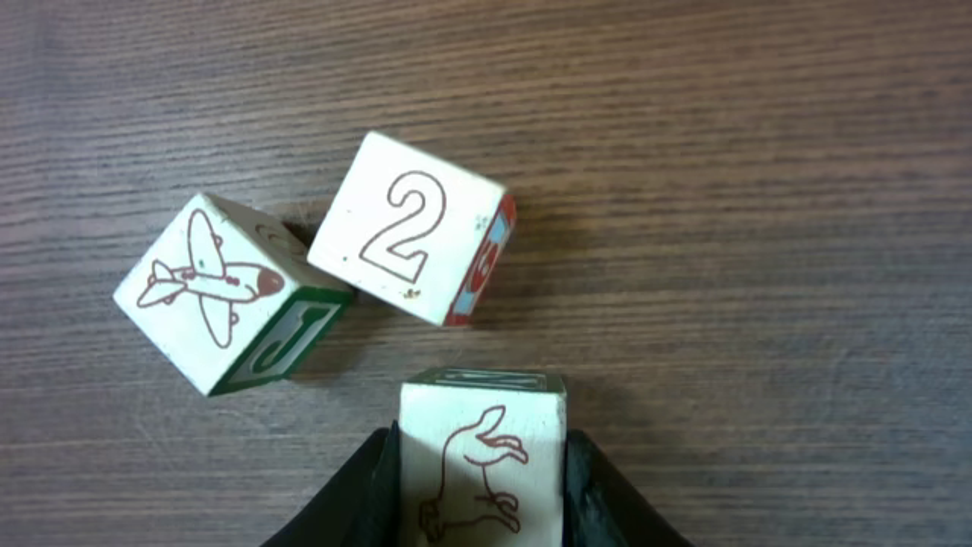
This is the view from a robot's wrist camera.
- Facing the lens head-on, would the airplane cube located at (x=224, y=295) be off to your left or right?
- Right
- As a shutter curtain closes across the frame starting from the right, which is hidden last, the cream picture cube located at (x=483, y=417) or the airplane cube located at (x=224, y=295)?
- The airplane cube
